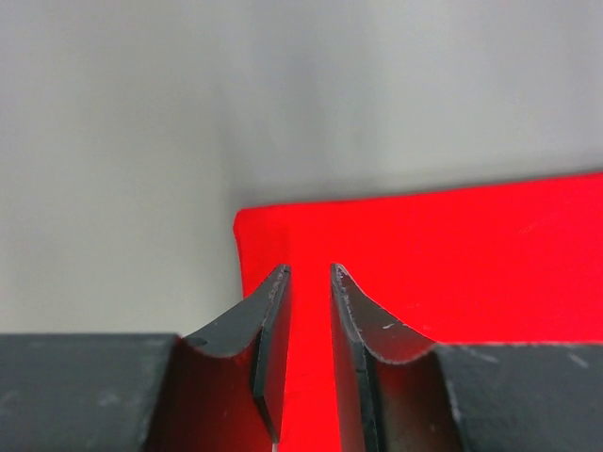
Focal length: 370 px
Input: Checking: how far is the point at [468, 109] from the point at [305, 242], in centimeters?
Output: The distance is about 10.5 centimeters.
Input: The point at [252, 56]: more than 40 centimeters from the lens or not? Reply YES or NO.
Output: NO
Input: i need the depth for the point at [305, 242]
(Unit: centimeters)
Output: It's 19.5 centimeters away.
Input: Is the point at [185, 322] set back farther from the camera than the point at [266, 34]? Reply YES or NO.
Output: YES
